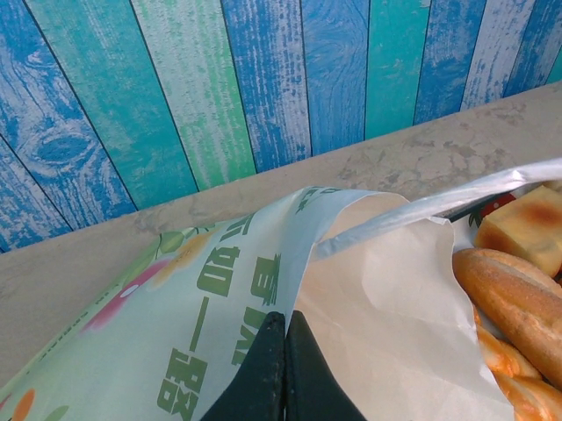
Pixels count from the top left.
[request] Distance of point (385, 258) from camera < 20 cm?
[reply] yep
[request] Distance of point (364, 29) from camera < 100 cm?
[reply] yep
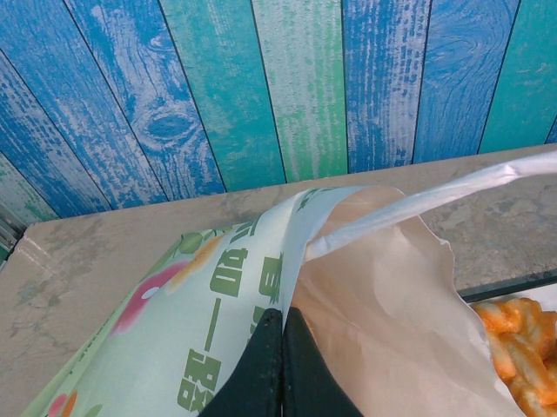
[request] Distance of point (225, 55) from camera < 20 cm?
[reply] nope
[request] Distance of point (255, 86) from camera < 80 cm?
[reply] yep
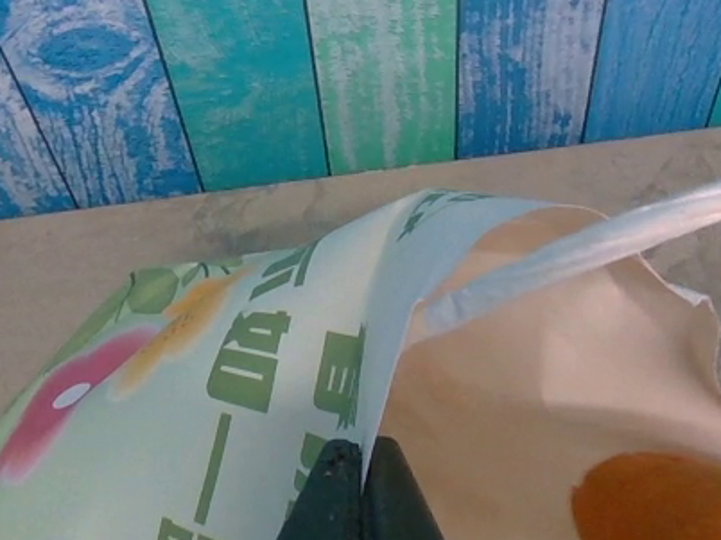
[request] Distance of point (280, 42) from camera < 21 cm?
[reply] nope
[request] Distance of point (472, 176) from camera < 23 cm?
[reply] nope
